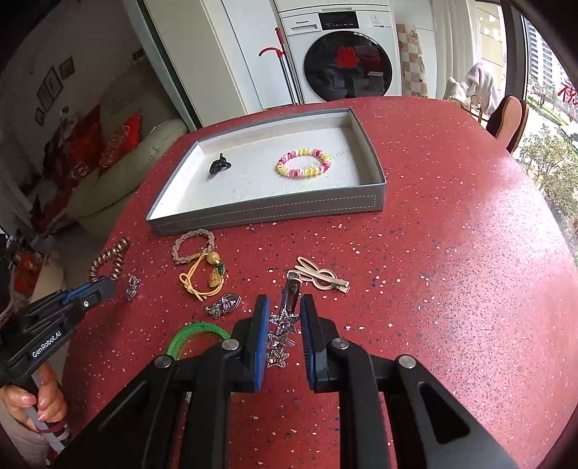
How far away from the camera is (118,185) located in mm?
900

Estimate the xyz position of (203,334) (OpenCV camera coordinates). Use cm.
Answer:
(-7.4, 8.2, 18.6)

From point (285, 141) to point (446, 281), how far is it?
31.3 cm

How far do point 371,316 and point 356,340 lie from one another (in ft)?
0.075

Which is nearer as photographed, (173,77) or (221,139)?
(221,139)

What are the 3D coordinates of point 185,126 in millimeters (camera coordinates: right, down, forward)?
(-552, -678, 1041)

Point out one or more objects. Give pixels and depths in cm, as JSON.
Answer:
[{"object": "red speckled tabletop", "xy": [452, 253], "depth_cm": 16.6}, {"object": "rhinestone star clip", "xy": [284, 334], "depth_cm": 12.1}, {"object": "beige hair clip", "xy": [322, 276], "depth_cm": 18.8}]

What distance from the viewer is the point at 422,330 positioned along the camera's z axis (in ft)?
0.459

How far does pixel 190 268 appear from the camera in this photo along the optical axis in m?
0.239

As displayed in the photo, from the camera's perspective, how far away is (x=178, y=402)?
2.16 inches

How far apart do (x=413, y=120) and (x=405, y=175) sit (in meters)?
0.190

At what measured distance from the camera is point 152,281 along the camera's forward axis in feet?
0.799

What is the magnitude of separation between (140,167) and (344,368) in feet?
3.649

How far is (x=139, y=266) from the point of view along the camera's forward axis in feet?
0.882

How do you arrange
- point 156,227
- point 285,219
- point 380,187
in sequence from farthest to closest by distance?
point 156,227, point 285,219, point 380,187

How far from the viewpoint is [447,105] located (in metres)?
0.335

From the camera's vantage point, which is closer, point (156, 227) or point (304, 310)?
point (304, 310)

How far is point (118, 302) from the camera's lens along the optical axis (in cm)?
24.0
